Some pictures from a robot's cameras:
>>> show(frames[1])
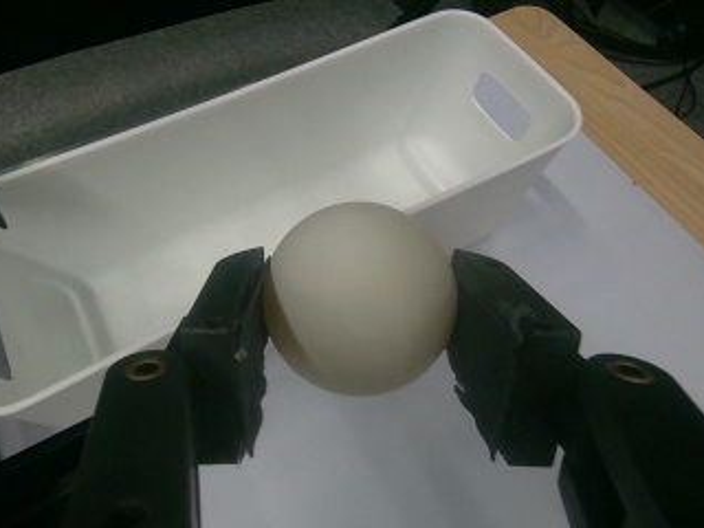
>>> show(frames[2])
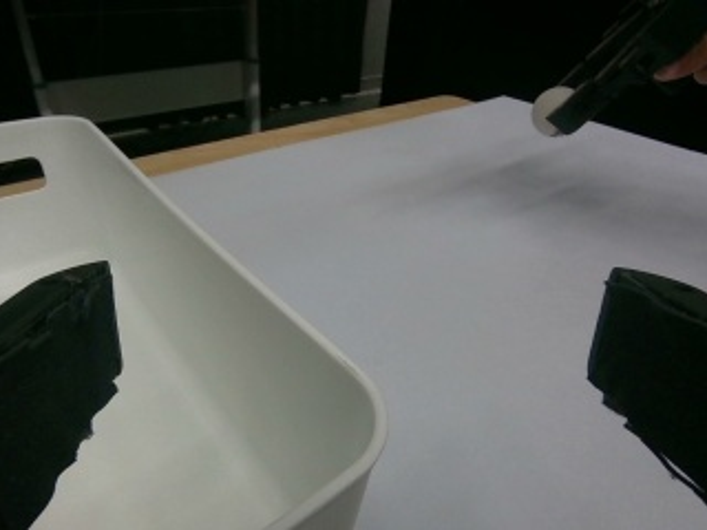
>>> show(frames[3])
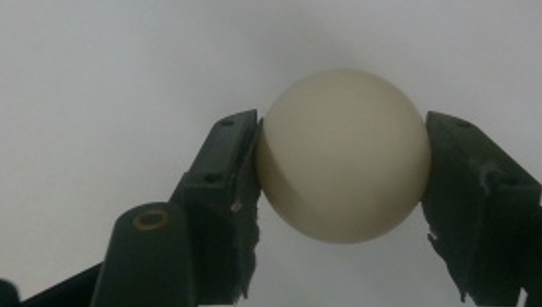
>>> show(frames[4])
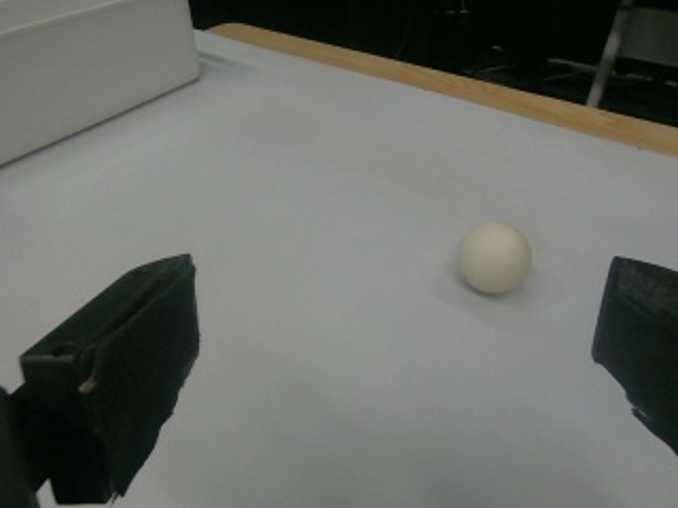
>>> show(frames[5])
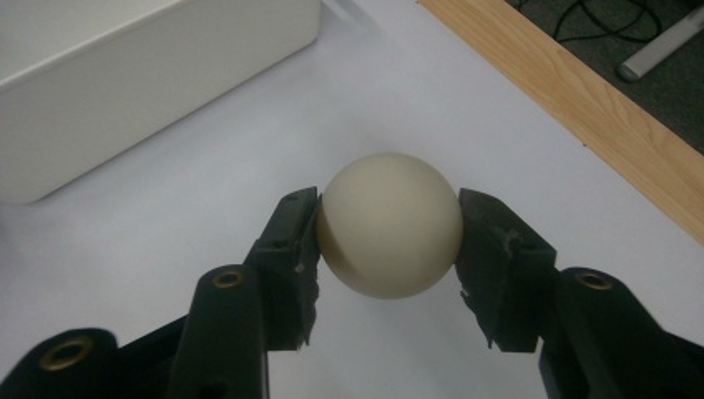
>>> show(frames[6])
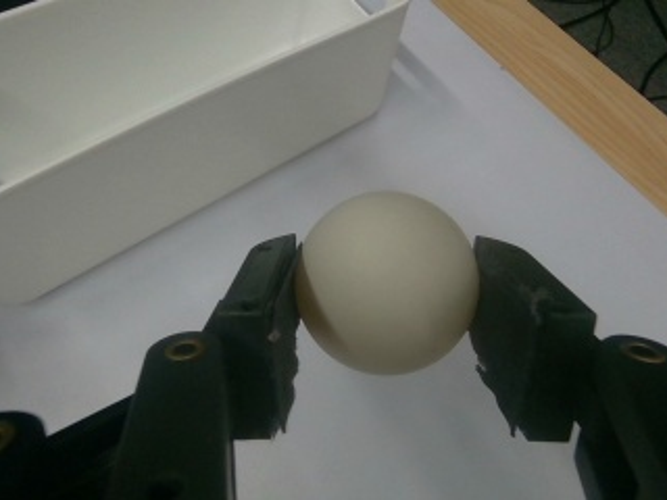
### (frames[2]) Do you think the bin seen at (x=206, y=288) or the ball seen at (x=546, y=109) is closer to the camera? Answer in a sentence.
The bin is in front.

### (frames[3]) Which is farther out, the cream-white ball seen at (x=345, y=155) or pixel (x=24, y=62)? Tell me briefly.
Looks like pixel (x=24, y=62).

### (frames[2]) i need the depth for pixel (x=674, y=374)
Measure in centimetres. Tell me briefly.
Roughly 7.9 centimeters.

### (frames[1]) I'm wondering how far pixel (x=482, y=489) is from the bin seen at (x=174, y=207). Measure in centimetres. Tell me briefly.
Looks like 21.3 centimeters.

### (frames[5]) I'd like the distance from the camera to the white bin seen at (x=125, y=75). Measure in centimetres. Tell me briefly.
Looks like 21.3 centimeters.

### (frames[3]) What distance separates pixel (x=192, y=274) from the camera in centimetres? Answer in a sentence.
I'd estimate 6.2 centimeters.

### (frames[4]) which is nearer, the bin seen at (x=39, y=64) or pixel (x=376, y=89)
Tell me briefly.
Looks like the bin seen at (x=39, y=64).

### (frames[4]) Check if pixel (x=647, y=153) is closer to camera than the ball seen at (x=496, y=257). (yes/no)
No

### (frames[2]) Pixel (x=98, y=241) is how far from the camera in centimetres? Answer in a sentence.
It's about 30.1 centimeters away.

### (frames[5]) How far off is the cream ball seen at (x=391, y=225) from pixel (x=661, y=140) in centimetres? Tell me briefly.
approx 36.0 centimeters

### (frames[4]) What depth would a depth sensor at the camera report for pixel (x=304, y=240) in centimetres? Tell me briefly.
Depth: 30.4 centimeters.

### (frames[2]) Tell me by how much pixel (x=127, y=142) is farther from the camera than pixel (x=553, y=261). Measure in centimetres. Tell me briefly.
163.4 centimeters, approximately.

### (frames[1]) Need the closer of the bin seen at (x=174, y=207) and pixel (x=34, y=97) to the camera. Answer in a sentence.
That's the bin seen at (x=174, y=207).

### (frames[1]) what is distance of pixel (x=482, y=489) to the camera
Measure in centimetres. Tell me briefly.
About 23.7 centimeters.

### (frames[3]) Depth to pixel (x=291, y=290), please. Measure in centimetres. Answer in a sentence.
Pixel (x=291, y=290) sits about 20.9 centimeters away.

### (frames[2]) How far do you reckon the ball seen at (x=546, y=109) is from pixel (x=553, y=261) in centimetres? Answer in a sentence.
My estimate is 13.1 centimeters.

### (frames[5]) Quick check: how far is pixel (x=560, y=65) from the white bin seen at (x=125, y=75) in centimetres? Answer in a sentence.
It comes to 36.7 centimeters.

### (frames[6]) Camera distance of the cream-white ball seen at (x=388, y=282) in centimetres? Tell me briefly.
8.6 centimeters, roughly.

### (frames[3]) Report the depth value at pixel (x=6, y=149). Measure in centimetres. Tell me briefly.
Roughly 21.7 centimeters.

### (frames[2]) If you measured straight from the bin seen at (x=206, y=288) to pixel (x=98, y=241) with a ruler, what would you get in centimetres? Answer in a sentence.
That's roughly 16.4 centimeters.

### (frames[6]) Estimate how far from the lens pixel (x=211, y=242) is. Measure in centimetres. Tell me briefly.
Estimated at 27.3 centimeters.

